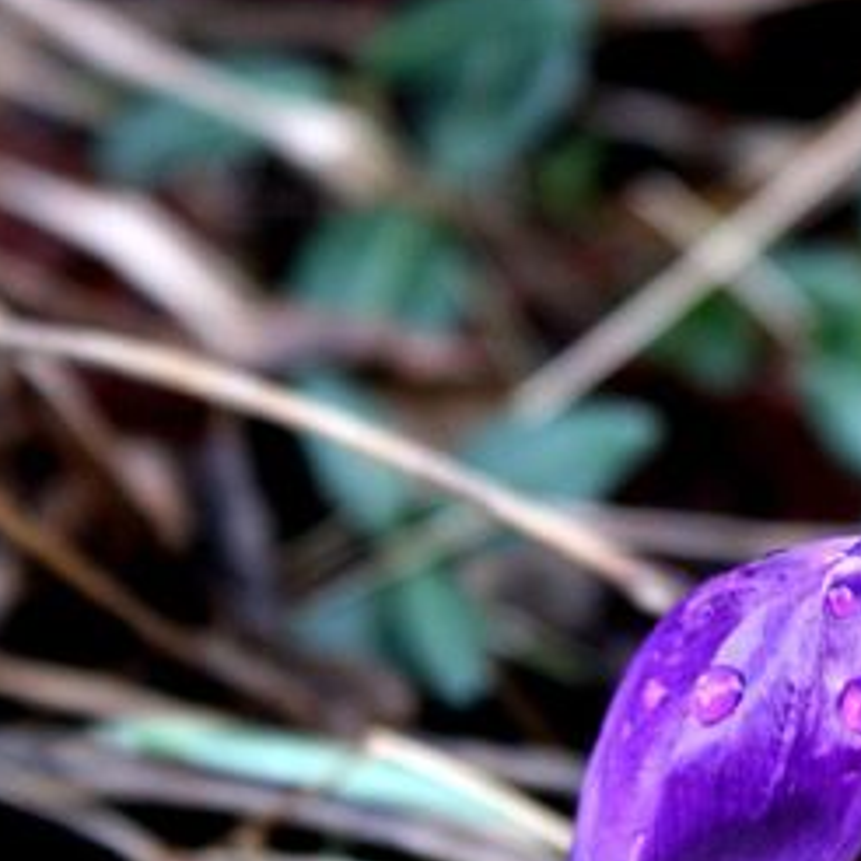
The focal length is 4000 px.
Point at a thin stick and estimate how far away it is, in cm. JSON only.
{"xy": [782, 201], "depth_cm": 36.0}
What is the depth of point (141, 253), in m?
0.337
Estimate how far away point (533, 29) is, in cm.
35.7
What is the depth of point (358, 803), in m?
0.289
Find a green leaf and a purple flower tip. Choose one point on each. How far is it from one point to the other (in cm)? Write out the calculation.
Green leaf: pixel (302, 764), depth ≈ 28.3 cm
Purple flower tip: pixel (733, 796), depth ≈ 21.6 cm
Gap in the image plane ≈ 3.1 cm
Depth gap = 28.3 - 21.6 = 6.7 cm
Distance = sqrt(gap in the image plane^2 + depth gap^2) = sqrt(3.1^2 + 6.7^2) = 7.4 cm
